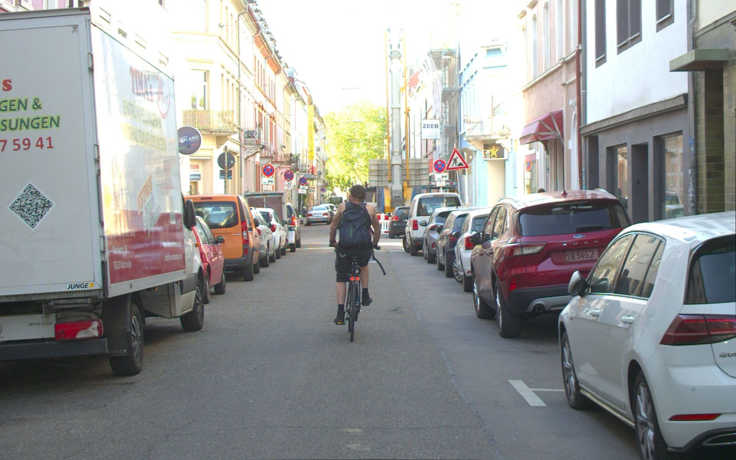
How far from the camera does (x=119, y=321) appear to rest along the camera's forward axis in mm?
12017

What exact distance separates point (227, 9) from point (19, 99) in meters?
50.1

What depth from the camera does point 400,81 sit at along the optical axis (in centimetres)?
6843

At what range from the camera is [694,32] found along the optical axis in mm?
22159

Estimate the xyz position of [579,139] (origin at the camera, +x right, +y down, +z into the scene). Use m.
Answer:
(5.65, -2.25, 34.63)

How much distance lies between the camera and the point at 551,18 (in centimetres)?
4011

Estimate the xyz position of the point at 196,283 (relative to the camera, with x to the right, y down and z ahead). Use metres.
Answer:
(-1.99, 0.67, 15.40)

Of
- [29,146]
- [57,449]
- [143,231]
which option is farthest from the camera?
[143,231]

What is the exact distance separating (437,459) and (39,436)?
3.01 metres

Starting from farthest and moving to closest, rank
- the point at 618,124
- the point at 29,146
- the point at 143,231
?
the point at 618,124 → the point at 143,231 → the point at 29,146

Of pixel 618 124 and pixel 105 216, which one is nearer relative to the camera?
pixel 105 216

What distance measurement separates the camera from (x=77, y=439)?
8975 mm

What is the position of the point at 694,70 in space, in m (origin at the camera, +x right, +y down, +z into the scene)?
(5.20, -2.43, 20.80)

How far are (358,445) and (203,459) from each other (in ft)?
3.48

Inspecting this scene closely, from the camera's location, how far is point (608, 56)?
30.5m

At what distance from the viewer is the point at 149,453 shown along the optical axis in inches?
322

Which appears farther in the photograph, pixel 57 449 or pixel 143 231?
pixel 143 231

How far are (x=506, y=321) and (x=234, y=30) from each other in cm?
4906

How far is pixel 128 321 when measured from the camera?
12044mm

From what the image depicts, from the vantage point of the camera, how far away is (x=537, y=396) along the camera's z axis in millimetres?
10755

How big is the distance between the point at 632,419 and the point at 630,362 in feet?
1.67

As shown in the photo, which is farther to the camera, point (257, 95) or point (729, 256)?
point (257, 95)

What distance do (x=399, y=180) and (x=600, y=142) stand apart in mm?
38511
